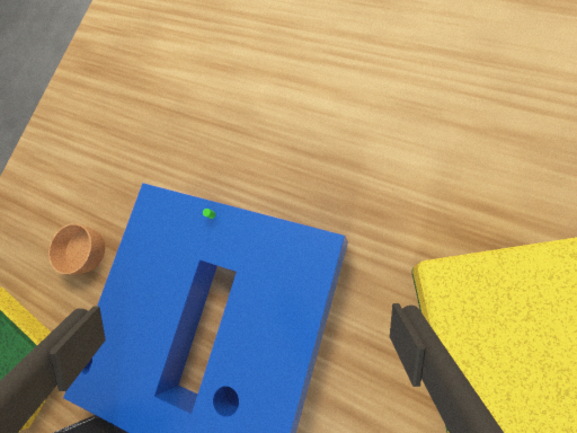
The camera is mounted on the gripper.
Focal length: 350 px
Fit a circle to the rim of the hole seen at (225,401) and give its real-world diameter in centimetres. 1.5 centimeters.
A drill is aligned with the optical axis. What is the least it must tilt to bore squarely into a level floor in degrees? 19 degrees.
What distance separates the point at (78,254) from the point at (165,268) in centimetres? 9.0 centimeters.
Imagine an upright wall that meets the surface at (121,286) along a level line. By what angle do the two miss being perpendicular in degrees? 0 degrees.
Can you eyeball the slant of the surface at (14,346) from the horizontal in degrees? 0 degrees.
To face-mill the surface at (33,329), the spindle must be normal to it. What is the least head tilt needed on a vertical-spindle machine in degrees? 89 degrees.
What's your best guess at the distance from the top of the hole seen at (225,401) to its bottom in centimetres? 1.7 centimeters.
